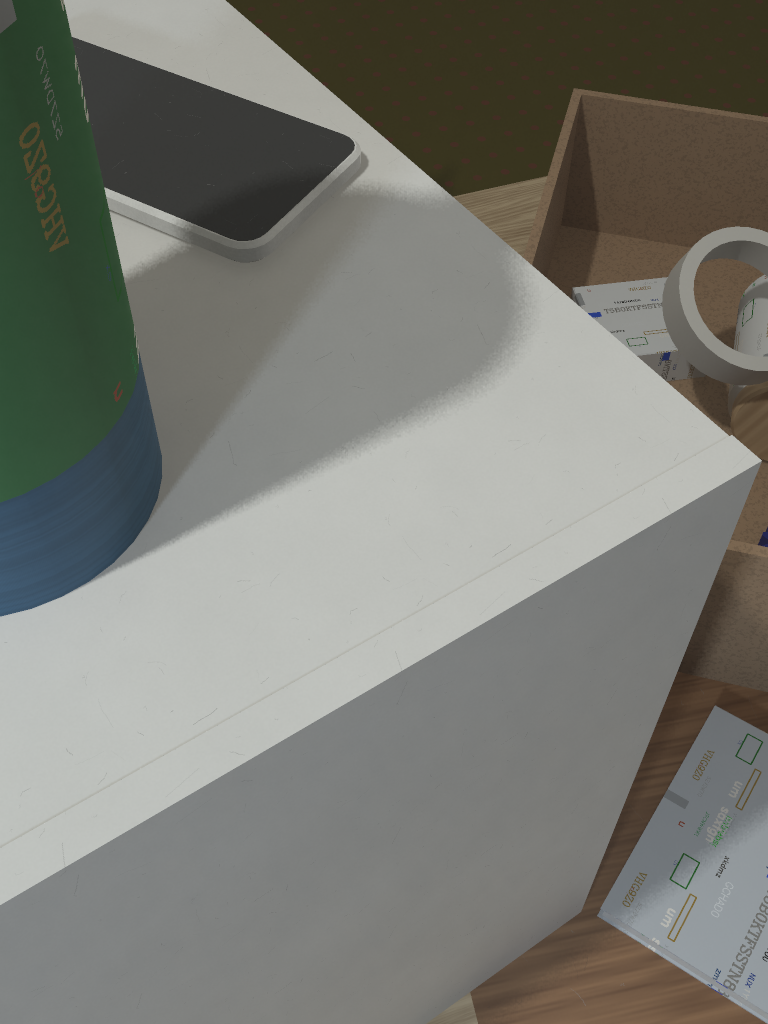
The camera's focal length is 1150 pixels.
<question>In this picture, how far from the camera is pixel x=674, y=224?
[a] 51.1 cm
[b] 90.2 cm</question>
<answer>b</answer>
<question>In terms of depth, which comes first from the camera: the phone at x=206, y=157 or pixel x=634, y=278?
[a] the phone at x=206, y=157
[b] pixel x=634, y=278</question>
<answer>a</answer>
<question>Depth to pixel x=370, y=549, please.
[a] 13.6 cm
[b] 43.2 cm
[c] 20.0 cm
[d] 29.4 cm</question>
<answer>d</answer>
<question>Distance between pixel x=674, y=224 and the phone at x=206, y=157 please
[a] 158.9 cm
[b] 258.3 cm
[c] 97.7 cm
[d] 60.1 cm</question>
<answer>d</answer>
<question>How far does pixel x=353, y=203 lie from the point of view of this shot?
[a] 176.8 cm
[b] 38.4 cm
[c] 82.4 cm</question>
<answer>b</answer>
